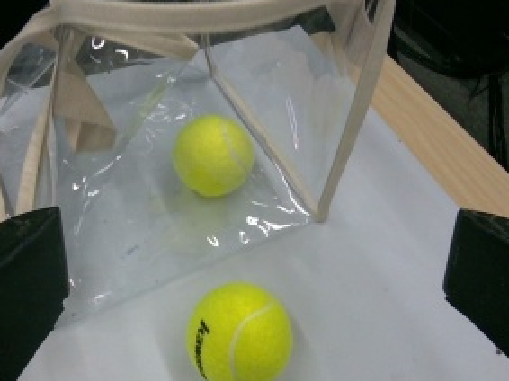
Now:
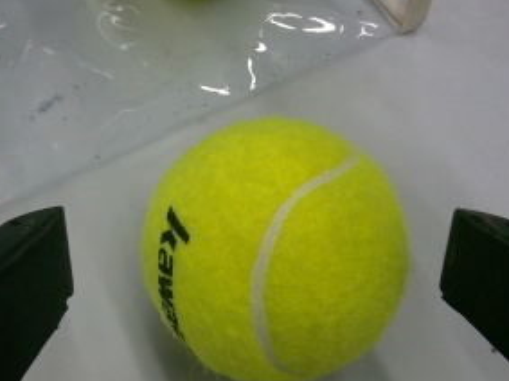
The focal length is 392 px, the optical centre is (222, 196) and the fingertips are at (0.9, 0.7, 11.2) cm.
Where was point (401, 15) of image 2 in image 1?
[316, 212]
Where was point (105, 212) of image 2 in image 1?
[160, 312]
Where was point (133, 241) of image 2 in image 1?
[174, 327]
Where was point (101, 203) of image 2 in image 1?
[158, 307]
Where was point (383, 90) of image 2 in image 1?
[304, 254]
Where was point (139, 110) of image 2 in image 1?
[178, 257]
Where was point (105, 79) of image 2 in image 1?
[160, 238]
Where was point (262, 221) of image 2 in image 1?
[234, 328]
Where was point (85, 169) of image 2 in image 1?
[150, 289]
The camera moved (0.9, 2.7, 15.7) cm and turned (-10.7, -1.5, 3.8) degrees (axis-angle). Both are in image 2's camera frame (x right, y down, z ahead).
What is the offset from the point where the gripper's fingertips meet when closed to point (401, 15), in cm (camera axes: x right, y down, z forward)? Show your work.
In image 1: (316, 212)
Lens distortion: small
With the camera's turn undone = (316, 212) rotated by (10.7, 1.5, -3.8) degrees = (327, 132)
Disparity in y = 132 - 15 = 117 px
Pixels from centre = 132 - 196 = -64 px
Depth = (focal length * move down - pixels from centre * move ahead) / disparity = (392 * 2.7 - (-64) * 15.7) / 117 = (1058.4 - (-1004.8)) / 117 = 2063.2 / 117 = 17.6 cm
Right of the camera = (x - centre x) * depth / focal length = (401 - 222) * 17.6 / 392 = 8.0 cm
Down from the camera = (y - centre y) * depth / focal length = (15 - 196) * 17.6 / 392 = -8.1 cm
Offset = (right, down, depth) - fingertips = (8.0, -8.1, 17.6) - (0.9, 0.7, 11.2) = (7.1, -8.8, 6.4) cm
If I closed now, would that point be between the fingertips? no
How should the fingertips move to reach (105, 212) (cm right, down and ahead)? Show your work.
In image 1: (160, 312)
Lens distortion: small
With the camera's turn undone = (160, 312) rotated by (10.7, 1.5, -3.8) degrees = (178, 239)
Disparity in x = 178 - 105 = 73 px
Pixels from centre = 178 - 222 = -44 px
Depth = (focal length * move right - pixels from centre * move ahead) / disparity = (392 * 0.9 - (-44) * 15.7) / 73 = (352.8 - (-690.8)) / 73 = 1043.6 / 73 = 14.3 cm
Right of the camera = (x - centre x) * depth / focal length = (105 - 222) * 14.3 / 392 = -4.3 cm
Down from the camera = (y - centre y) * depth / focal length = (212 - 196) * 14.3 / 392 = 0.6 cm
Offset = (right, down, depth) - fingertips = (-4.3, 0.6, 14.3) - (0.9, 0.7, 11.2) = (-5.2, -0.1, 3.1) cm
If I closed now, would that point be between the fingertips? no
